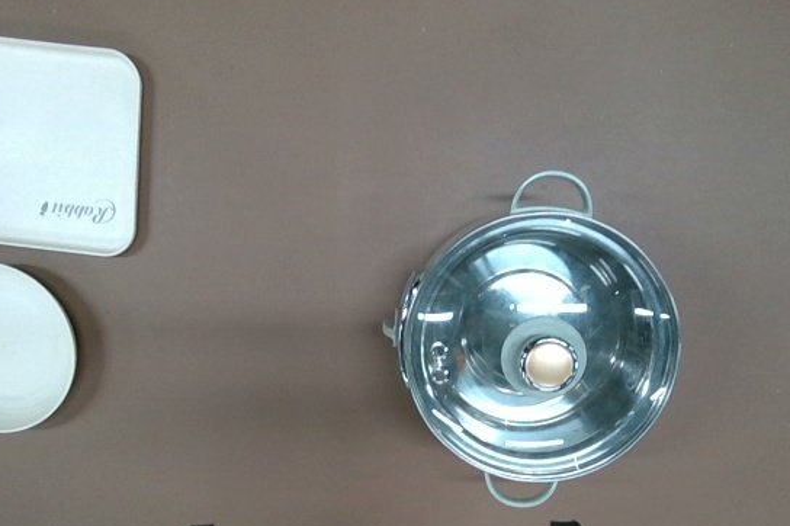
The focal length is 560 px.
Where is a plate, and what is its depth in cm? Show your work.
Location: (13, 332)
Edges: (15, 269), (15, 430)
Apparent span = 430 − 269 = 161 px
Physical span ≈ 18.9 cm
Depth = focal length × physical span / apparent span = 560 × 18.9 / 161 = 65.7 cm
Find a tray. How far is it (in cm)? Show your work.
Location: (45, 111)
Edges: (40, 247), (48, 42)
Apparent span = √((48 − 40)² + (247 − 42)²) = 205 px
Physical span ≈ 22.2 cm
Depth = focal length × physical span / apparent span = 560 × 22.2 / 205 = 60.6 cm
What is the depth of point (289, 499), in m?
0.671
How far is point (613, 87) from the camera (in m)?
0.580
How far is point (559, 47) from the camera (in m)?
0.577
